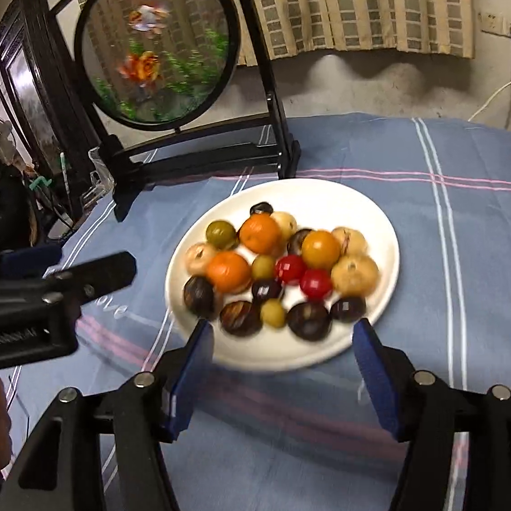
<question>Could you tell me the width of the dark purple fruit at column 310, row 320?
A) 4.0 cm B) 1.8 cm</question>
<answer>A) 4.0 cm</answer>
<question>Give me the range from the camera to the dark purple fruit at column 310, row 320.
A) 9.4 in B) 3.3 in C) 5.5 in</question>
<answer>A) 9.4 in</answer>
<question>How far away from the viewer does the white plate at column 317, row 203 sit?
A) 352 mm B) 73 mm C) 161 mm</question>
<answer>A) 352 mm</answer>
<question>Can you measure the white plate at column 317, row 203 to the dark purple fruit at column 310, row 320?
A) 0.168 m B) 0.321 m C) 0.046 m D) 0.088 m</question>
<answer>A) 0.168 m</answer>
